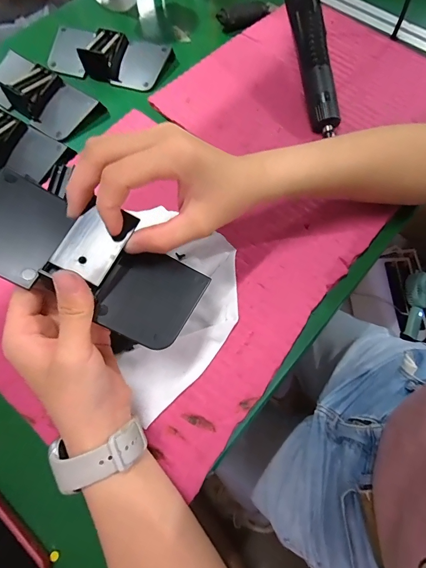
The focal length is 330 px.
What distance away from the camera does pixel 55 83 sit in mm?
445

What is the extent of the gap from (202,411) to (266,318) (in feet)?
0.327

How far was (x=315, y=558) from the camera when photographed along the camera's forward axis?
419 millimetres

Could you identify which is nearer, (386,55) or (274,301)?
(274,301)

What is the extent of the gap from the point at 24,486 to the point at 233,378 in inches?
7.93

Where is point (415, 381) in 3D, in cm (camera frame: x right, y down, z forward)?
(25.7, 12.4, 39.8)

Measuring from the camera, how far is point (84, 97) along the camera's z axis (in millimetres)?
433

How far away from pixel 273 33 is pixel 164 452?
1.769 ft

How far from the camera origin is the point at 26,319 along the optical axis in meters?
0.228

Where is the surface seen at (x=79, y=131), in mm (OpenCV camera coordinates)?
(-163, -188, 430)

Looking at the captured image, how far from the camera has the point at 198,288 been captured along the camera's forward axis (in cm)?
26.3

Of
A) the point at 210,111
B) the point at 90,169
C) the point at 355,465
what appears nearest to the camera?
the point at 90,169

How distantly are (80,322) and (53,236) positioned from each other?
0.071 m

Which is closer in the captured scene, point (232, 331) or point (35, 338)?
point (35, 338)

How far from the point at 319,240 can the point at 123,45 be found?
0.378m

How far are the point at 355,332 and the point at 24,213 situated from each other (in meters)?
0.494

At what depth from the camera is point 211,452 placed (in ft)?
0.894

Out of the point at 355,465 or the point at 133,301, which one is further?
the point at 355,465

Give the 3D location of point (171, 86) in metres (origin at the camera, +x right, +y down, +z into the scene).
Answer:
(-0.052, -0.256, 0.443)

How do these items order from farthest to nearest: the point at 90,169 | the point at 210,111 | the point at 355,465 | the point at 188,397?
the point at 210,111 > the point at 355,465 > the point at 188,397 > the point at 90,169

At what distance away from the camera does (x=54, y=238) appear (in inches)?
9.62

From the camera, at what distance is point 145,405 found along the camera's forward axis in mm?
284

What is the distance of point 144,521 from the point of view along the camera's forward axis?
219mm
